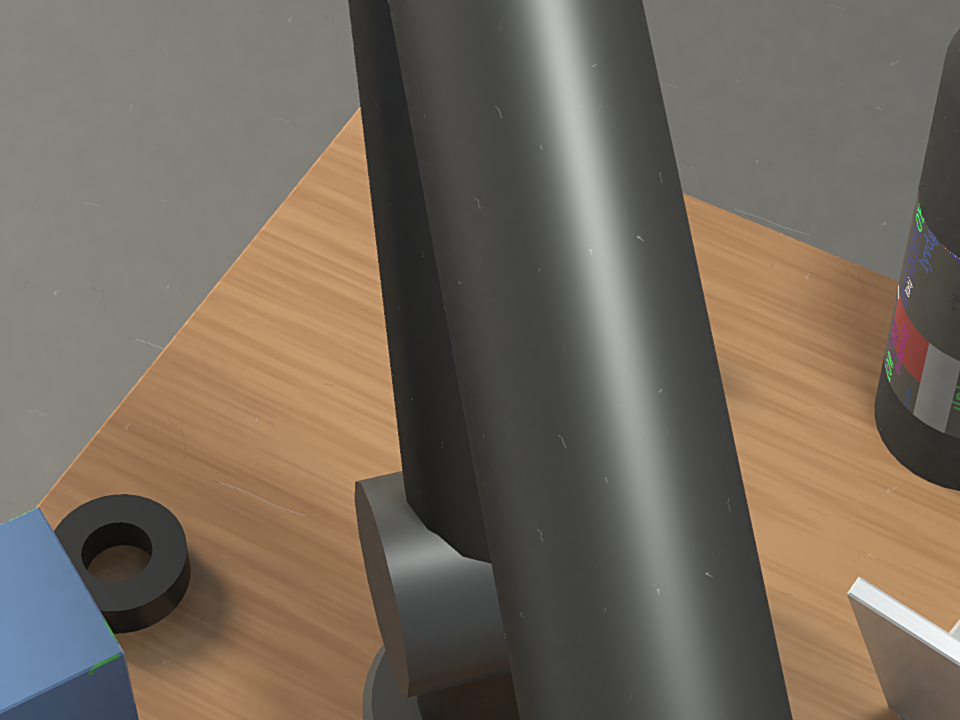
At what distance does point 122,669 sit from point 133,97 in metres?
1.566

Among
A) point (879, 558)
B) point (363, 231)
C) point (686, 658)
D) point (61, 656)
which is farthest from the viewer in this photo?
point (363, 231)

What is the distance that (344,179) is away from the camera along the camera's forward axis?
130.5 cm

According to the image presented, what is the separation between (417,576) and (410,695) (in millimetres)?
57

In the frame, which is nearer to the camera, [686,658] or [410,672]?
[686,658]

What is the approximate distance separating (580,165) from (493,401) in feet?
0.203

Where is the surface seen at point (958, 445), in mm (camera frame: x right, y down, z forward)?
(218, 39, 1160)

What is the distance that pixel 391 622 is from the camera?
3.205 ft

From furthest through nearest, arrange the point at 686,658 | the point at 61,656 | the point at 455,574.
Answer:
the point at 455,574 > the point at 61,656 > the point at 686,658

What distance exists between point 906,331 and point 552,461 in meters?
0.554

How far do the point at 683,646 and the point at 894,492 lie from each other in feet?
1.988

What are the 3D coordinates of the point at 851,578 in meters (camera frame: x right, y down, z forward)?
(0.169, 0.099, 1.157)

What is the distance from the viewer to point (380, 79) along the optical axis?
83.2 centimetres

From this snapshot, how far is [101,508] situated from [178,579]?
53 millimetres

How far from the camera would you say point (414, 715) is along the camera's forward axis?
3.521 feet

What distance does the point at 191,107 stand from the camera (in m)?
2.393

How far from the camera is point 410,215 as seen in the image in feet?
2.826

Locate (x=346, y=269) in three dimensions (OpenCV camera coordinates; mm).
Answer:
(-67, -45, 1269)

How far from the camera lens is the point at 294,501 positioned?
3.880ft

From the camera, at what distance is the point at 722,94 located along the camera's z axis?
2.403 m

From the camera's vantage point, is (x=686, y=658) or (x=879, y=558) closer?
(x=686, y=658)

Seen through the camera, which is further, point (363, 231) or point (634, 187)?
point (363, 231)

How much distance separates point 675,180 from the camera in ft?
2.115
